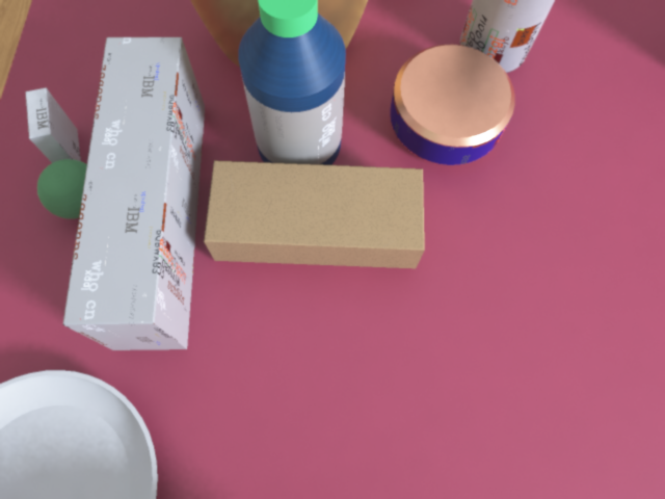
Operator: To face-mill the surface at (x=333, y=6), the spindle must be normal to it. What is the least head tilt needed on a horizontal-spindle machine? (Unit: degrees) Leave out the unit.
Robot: 7
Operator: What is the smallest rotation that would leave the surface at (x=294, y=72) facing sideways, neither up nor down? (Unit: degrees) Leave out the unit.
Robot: 33
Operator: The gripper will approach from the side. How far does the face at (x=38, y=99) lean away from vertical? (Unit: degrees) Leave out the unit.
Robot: 90
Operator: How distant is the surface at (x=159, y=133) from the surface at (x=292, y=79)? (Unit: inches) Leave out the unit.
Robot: 3.4
